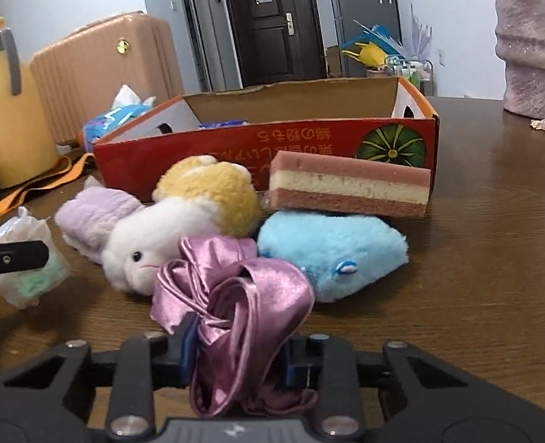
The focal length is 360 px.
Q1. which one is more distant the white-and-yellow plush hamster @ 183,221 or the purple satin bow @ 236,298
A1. Farther: the white-and-yellow plush hamster

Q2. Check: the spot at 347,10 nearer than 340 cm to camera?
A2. Yes

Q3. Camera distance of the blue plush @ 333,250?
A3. Its depth is about 18.0 cm.

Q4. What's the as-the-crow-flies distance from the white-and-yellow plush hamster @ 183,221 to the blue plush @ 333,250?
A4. 9.2 cm

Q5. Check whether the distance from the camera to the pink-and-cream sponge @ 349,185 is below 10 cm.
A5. No

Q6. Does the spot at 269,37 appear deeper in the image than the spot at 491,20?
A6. Yes

